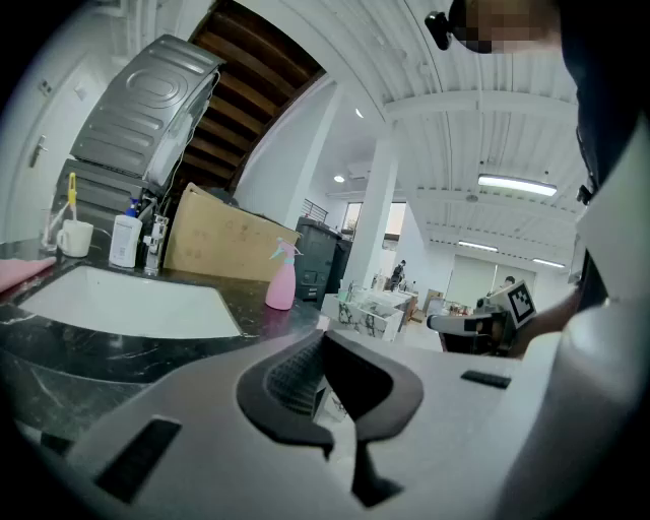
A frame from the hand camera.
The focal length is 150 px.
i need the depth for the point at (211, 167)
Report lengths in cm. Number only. 160.7
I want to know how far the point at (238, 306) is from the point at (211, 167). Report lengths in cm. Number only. 224.9
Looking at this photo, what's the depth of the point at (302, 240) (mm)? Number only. 1270
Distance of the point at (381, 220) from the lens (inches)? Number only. 58.6
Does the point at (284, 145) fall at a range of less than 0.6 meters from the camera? No.
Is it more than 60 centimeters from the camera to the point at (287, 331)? No.
